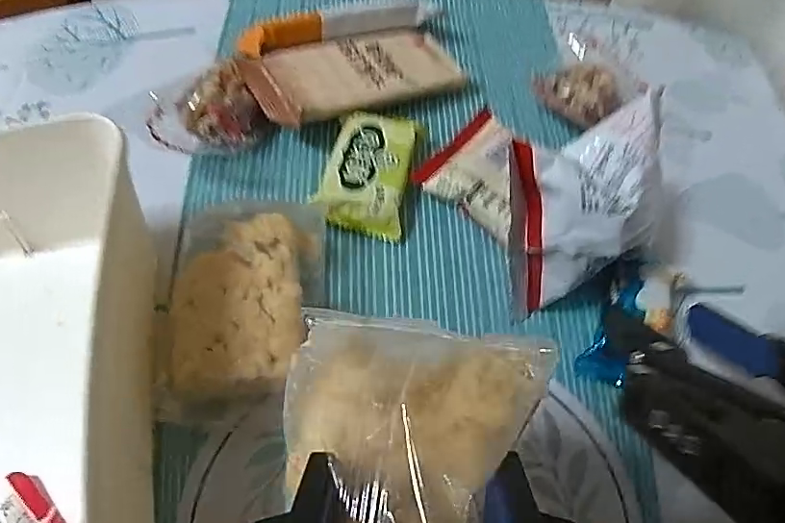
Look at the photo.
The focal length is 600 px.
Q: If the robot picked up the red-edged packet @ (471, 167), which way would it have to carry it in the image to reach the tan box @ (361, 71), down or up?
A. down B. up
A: B. up
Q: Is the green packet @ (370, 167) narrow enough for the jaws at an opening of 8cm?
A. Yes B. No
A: A. Yes
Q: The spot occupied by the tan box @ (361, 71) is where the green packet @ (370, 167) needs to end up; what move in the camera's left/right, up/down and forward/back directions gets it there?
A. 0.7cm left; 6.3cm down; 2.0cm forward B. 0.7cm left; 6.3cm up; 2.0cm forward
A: B. 0.7cm left; 6.3cm up; 2.0cm forward
